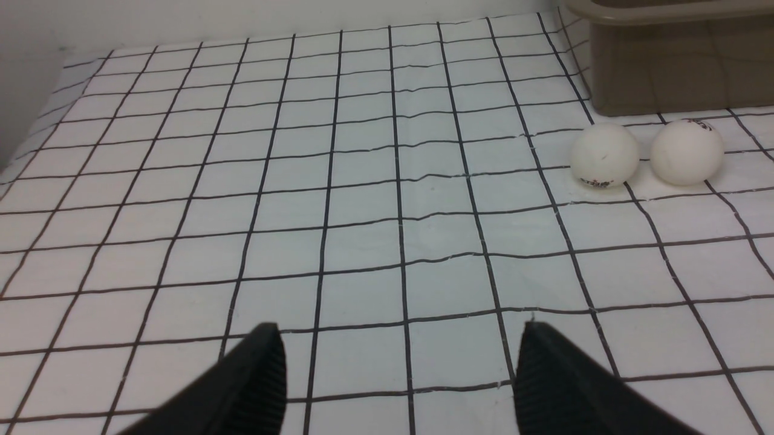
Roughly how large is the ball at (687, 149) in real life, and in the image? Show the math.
True size ≈ 3.9 cm
Endpoints: (687, 119), (687, 185)
Apparent size = 185 - 119 = 66 px
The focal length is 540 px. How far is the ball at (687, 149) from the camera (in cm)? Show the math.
Distance from the camera = focal length · true size / apparent size = 540 · 3.9 / 66 = 31.9 cm
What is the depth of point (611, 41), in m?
0.348
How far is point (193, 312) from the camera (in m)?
0.300
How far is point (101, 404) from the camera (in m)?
0.263
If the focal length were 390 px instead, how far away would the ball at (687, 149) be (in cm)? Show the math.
Distance from the camera = focal length · true size / apparent size = 390 · 3.9 / 66 = 23.0 cm
